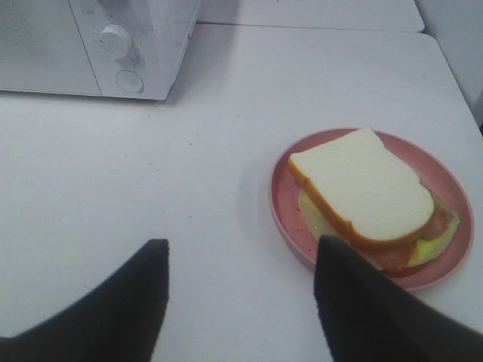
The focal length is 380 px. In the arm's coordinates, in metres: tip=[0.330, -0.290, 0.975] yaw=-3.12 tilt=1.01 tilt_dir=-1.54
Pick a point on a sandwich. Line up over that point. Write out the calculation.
Sandwich: at (363, 192)
Spot straight below the gripper: below the image
Offset right in the image ≈ 0.120 m
Offset up in the image ≈ 0.151 m
Image right, in the arm's axes = (cos(yaw), sin(yaw)) = (cos(-3.12), sin(-3.12)) = (-1.000, -0.022)
Image up, in the arm's axes = (-sin(yaw), cos(yaw)) = (0.022, -1.000)
Move = offset right × image right + offset up × image up = 0.120 × (-1.000, -0.022) + 0.151 × (0.022, -1.000) = (-0.117, -0.154) m
Target = tip + move = (0.330, -0.290) + (-0.117, -0.154) = (0.213, -0.444) m
Distance to move = √((-0.117)² + (-0.154)²) = 0.193 m
Lined up before the move (within 0.02 m)? 0.193 ≥ 0.02, so no
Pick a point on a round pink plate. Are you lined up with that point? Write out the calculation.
Round pink plate: at (284, 192)
Spot straight below the gripper: below the image
Offset right in the image ≈ 0.052 m
Offset up in the image ≈ 0.182 m
Image right, in the arm's axes = (cos(yaw), sin(yaw)) = (cos(-3.12), sin(-3.12)) = (-1.000, -0.022)
Image up, in the arm's axes = (-sin(yaw), cos(yaw)) = (0.022, -1.000)
Move = offset right × image right + offset up × image up = 0.052 × (-1.000, -0.022) + 0.182 × (0.022, -1.000) = (-0.048, -0.183) m
Target = tip + move = (0.330, -0.290) + (-0.048, -0.183) = (0.282, -0.473) m
Distance to move = √((-0.048)² + (-0.183)²) = 0.189 m
Lined up (within 0.02 m)? 0.189 ≥ 0.02, so no
